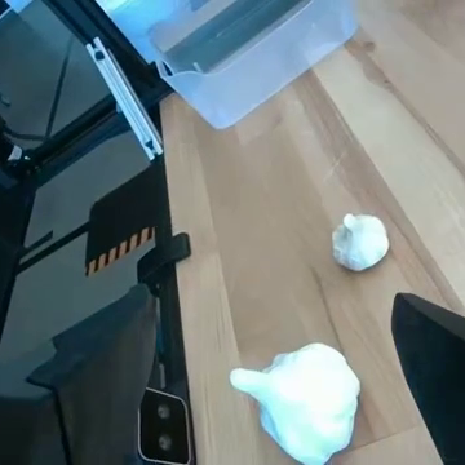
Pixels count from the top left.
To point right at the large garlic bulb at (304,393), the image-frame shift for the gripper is down.
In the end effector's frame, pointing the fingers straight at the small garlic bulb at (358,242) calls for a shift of 6.1 centimeters right and 3.8 centimeters down.
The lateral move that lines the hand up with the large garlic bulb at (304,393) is 2.0 centimeters right.
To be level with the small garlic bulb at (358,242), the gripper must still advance 14.3 centimeters.
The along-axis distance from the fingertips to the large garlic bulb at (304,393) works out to 6.7 centimeters.
